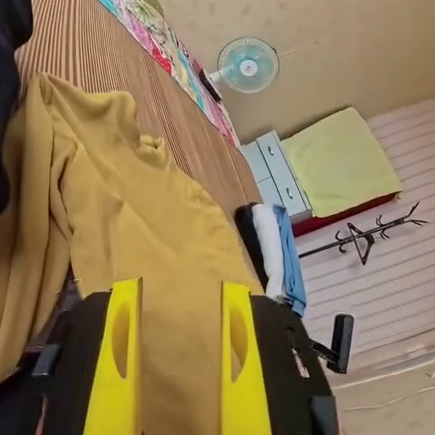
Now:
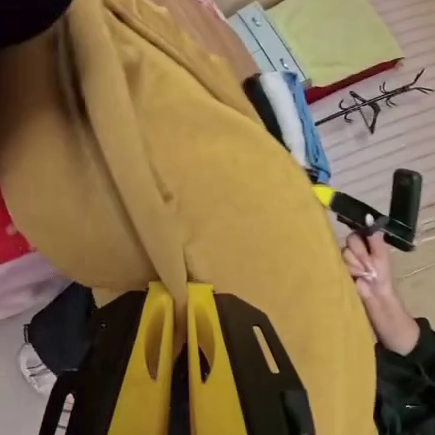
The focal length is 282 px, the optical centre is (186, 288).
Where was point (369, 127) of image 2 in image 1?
[362, 258]
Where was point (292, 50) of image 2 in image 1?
[298, 180]
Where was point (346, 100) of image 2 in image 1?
[343, 231]
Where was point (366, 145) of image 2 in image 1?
[358, 275]
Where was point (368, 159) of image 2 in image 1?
[358, 289]
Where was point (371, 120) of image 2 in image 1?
[364, 251]
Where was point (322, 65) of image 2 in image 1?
[324, 196]
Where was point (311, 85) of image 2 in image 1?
[311, 215]
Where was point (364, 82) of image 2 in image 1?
[362, 214]
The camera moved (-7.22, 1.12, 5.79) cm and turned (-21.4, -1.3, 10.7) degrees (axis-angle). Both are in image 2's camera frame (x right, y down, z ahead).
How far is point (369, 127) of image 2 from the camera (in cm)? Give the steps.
Same point in image 1: (362, 258)
Lens distortion: too large to triangulate
Estimated depth ≈ 203.7 cm
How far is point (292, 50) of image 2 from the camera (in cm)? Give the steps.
Same point in image 1: (298, 180)
Lens distortion: too large to triangulate
Estimated depth ≈ 185.6 cm
